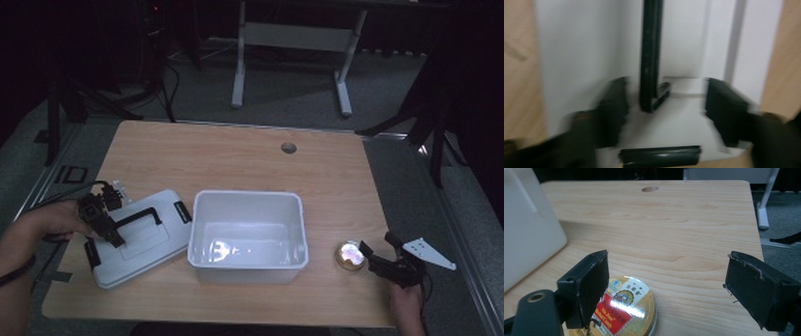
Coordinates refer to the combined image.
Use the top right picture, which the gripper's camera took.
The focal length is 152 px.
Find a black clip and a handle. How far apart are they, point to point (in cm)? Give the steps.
Black clip: pixel (660, 155), depth ≈ 13.2 cm
Handle: pixel (650, 63), depth ≈ 7.6 cm
Difference in the image plane ≈ 7.3 cm
Depth difference = 13.2 - 7.6 = 5.6 cm
Total distance = √(difference in the image plane² + depth difference²) = √(7.3² + 5.6²) = 9.2 cm
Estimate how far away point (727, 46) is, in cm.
12.9
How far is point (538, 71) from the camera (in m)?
0.13
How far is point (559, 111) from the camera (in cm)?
11.4
